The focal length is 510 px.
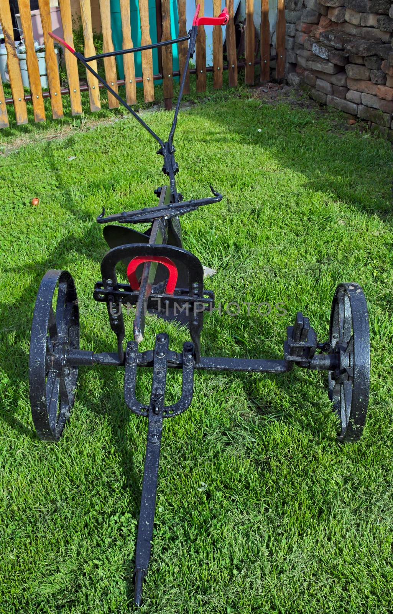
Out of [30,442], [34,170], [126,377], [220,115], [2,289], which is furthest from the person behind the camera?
[220,115]

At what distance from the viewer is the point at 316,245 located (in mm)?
3785

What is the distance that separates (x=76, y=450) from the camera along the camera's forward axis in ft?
7.79

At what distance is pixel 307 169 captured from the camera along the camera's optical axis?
4840mm

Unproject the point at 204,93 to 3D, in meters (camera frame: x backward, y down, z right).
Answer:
(-6.80, -2.85, 0.10)

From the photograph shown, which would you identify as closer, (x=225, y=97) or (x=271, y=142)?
(x=271, y=142)

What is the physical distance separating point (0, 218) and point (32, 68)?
2.37 metres

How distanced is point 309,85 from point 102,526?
6.05 meters

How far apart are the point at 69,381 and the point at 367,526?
1.53 meters

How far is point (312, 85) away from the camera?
6.45 m

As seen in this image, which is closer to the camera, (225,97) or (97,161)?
(97,161)

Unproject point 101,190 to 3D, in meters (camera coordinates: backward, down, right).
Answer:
(-4.58, -1.05, -0.86)

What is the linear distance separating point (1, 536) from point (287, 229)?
2.87 m

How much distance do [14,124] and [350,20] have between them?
4073 mm

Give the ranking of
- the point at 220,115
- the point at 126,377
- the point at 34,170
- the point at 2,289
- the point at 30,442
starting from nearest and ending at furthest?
the point at 126,377 → the point at 30,442 → the point at 2,289 → the point at 34,170 → the point at 220,115

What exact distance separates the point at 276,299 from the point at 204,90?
4433 millimetres

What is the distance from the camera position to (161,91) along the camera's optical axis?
278 inches

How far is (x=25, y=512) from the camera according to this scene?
2174mm

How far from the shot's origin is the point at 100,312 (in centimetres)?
323

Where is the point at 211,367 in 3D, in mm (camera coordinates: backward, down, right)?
(-2201, 261, 65)

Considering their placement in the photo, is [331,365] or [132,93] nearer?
[331,365]

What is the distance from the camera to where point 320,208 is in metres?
4.15

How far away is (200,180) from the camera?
467 cm
